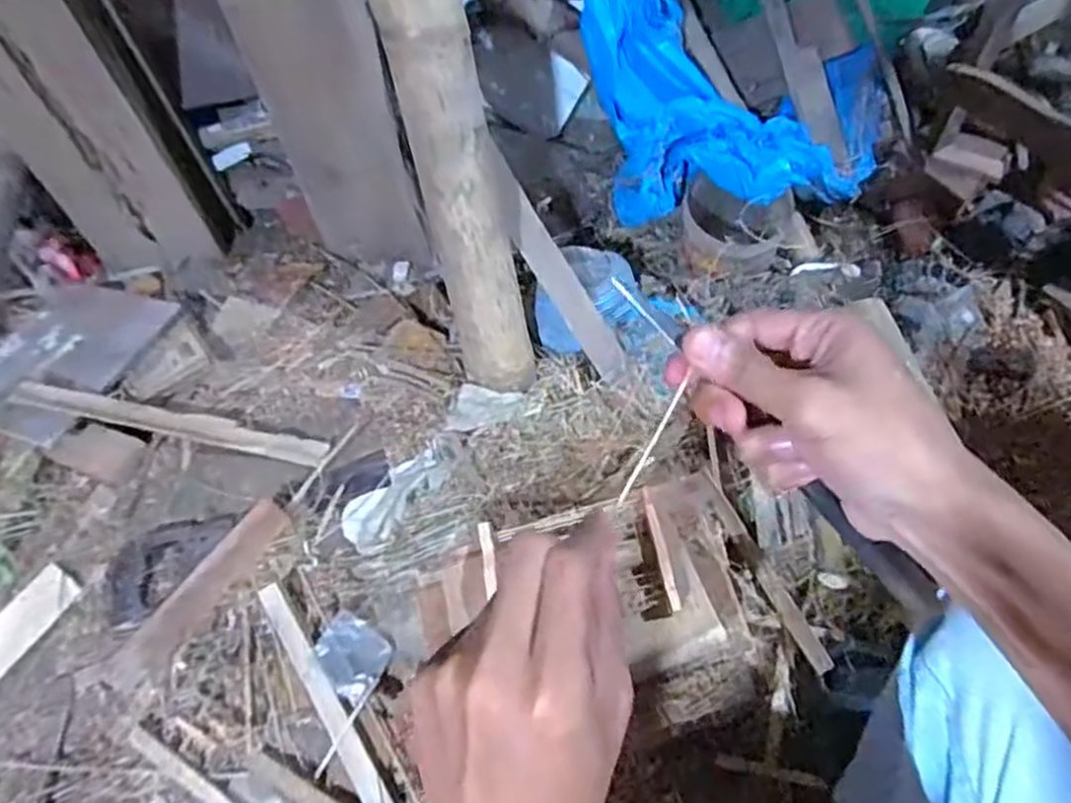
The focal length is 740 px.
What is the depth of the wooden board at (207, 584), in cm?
82.4
